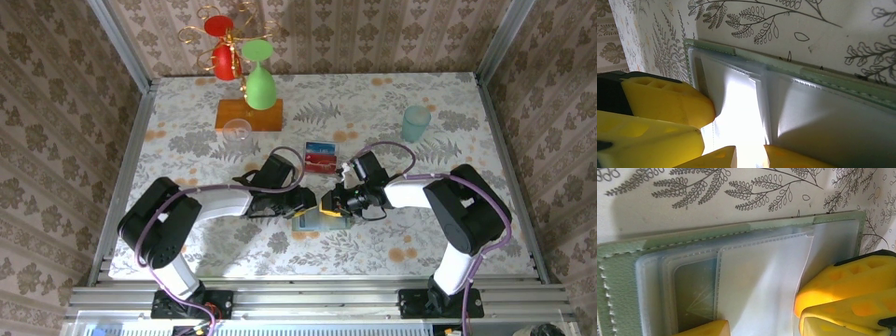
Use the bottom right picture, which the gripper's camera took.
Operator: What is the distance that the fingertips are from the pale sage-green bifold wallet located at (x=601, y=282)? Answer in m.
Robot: Approximately 0.062m
